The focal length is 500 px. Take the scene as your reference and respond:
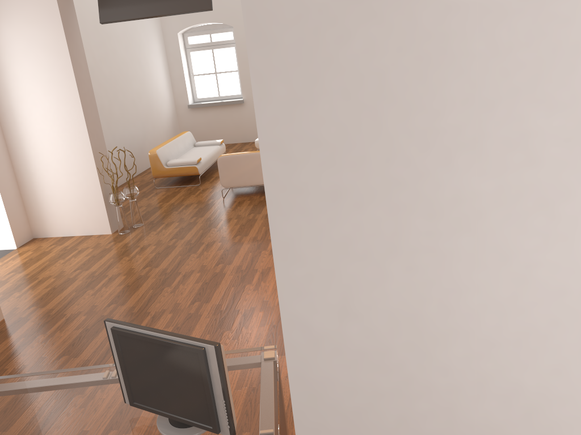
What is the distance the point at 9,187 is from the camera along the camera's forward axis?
6.31 meters

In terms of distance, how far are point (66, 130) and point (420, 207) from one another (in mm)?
6097

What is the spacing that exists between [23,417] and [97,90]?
7422 millimetres

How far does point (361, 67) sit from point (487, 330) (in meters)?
0.55

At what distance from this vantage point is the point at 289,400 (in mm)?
3099

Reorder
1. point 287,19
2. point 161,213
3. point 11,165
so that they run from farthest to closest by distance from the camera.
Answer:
point 161,213 → point 11,165 → point 287,19

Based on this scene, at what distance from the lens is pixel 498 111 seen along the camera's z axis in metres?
0.83

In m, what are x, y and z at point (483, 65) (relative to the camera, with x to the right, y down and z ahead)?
(0.31, -0.25, 0.81)

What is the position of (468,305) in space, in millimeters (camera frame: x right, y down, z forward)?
(337, 166, 953)

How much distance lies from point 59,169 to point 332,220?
6.19m

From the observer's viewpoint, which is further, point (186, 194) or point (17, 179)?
point (186, 194)

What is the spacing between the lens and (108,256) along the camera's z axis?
5760 mm

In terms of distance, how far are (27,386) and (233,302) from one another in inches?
88.8

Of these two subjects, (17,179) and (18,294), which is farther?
(17,179)

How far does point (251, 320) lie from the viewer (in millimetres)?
4063

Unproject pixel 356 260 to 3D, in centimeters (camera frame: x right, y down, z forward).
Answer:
(12, 8, 95)

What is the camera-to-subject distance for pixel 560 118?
0.82 meters

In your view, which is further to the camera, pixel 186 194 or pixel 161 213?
pixel 186 194

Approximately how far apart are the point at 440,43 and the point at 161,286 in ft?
14.5

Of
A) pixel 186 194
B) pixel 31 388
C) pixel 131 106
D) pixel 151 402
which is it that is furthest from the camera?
pixel 131 106

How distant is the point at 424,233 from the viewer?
0.92m

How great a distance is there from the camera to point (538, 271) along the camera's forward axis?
0.91m

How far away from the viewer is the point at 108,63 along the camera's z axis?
29.3 ft
